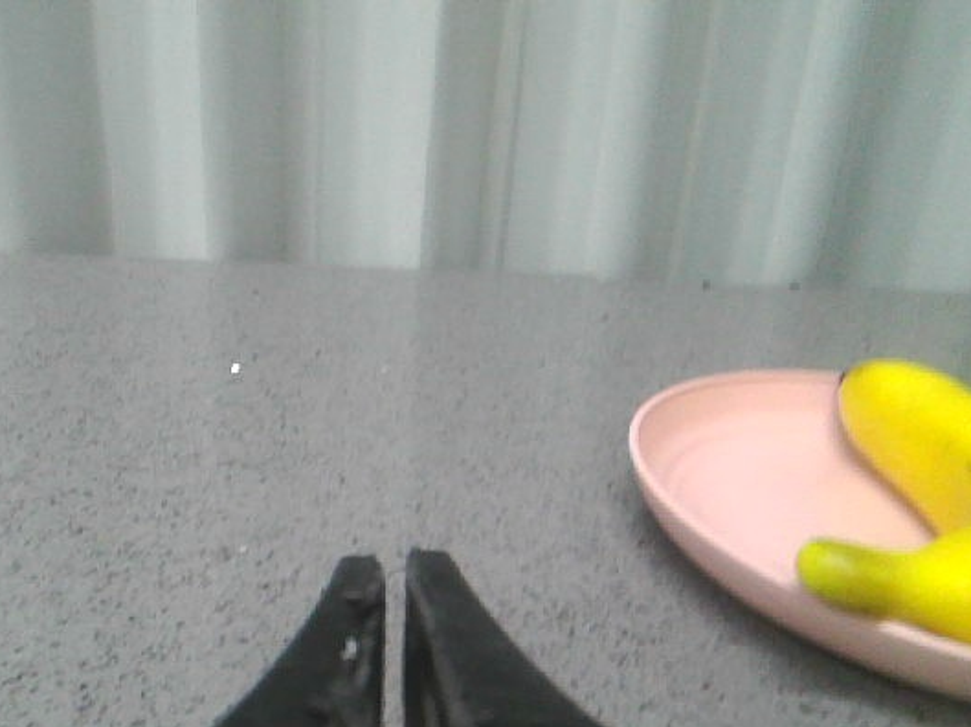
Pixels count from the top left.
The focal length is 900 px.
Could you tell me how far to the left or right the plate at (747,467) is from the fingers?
right: 146 mm
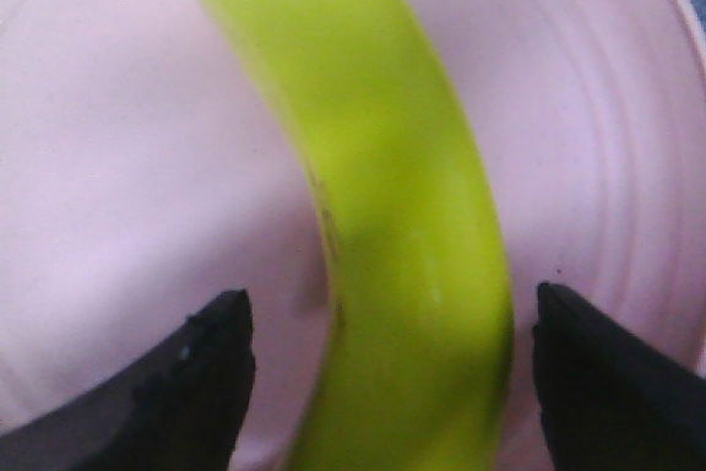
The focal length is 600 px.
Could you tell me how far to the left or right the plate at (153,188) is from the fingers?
left: 56 mm
